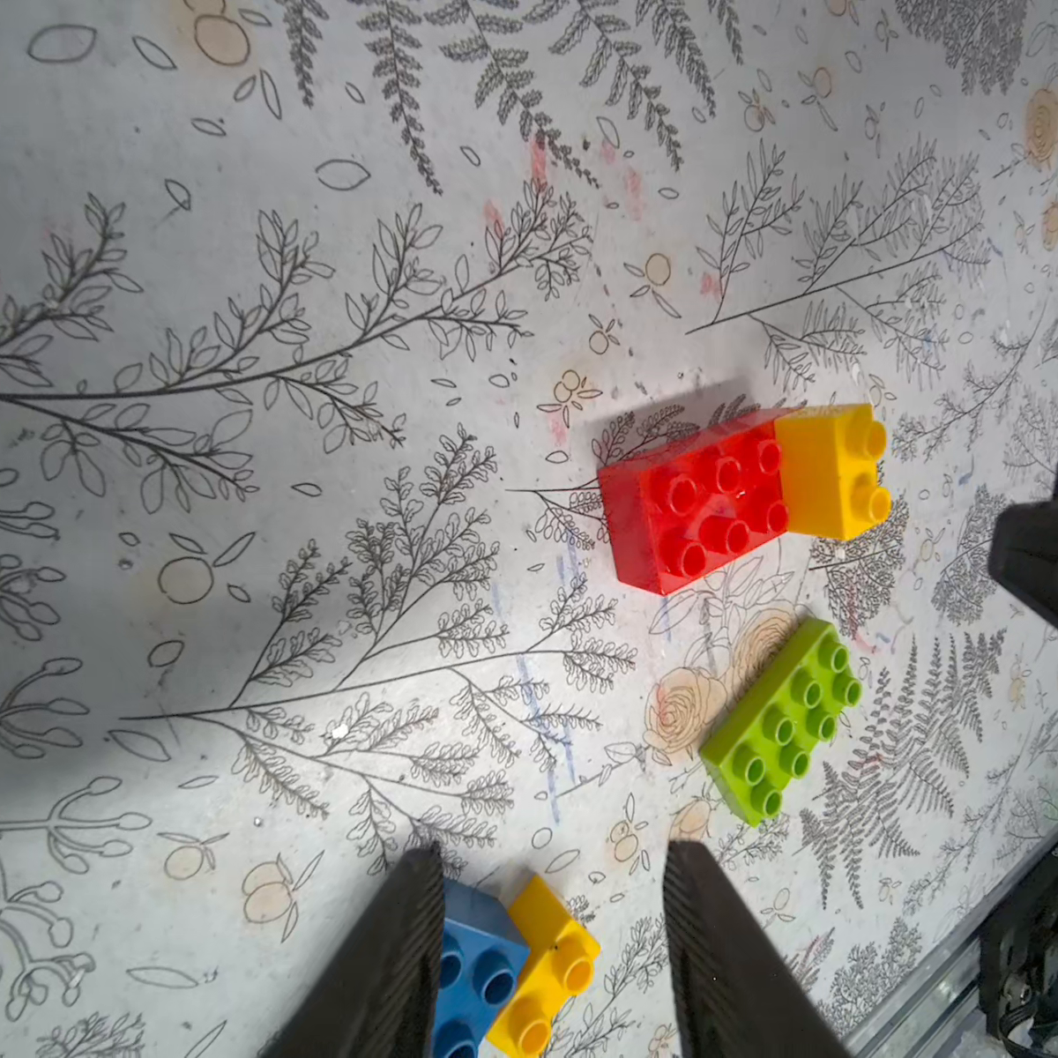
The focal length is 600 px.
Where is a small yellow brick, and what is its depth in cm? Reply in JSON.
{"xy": [555, 975], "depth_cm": 14.8}
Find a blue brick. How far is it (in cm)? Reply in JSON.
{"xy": [485, 953], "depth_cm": 13.8}
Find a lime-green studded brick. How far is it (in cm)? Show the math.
Location: (756, 755)
Endpoints: (724, 800), (845, 647)
Size in the image = √((845 − 724)² + (800 − 647)²) = 195 px
Actual size ≈ 6.4 cm
Distance from the camera = focal length × actual size ÷ size in the image = 600 × 6.4 ÷ 195 = 19.7 cm
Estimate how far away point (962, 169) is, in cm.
23.0
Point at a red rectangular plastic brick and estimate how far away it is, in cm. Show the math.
Location: (696, 504)
Endpoints: (611, 540), (780, 476)
Size in the image = √((780 − 611)² + (540 − 476)²) = 181 px
Actual size ≈ 5.1 cm
Distance from the camera = focal length × actual size ÷ size in the image = 600 × 5.1 ÷ 181 = 16.9 cm
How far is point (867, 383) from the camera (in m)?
0.216
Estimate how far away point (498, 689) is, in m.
0.154
